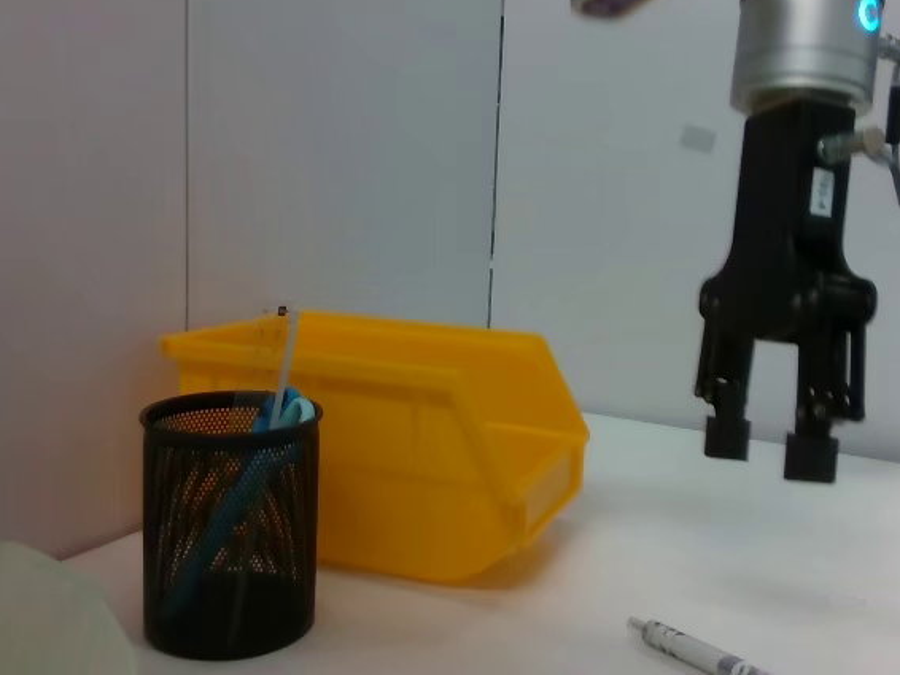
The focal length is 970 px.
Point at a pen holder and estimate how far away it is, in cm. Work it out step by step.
Pixel: (229, 550)
Opposite edges: (143, 525), (317, 522)
Size in pixels = √((317 - 143)² + (525 - 522)²) = 174 px
Real size ≈ 7.7 cm
Depth = focal length × real size / size in pixels = 970 × 7.7 / 174 = 42.9 cm
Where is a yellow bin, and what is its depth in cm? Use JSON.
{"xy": [426, 437], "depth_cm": 50.3}
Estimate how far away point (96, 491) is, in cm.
55.9
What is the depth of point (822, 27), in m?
0.419
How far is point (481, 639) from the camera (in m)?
0.467
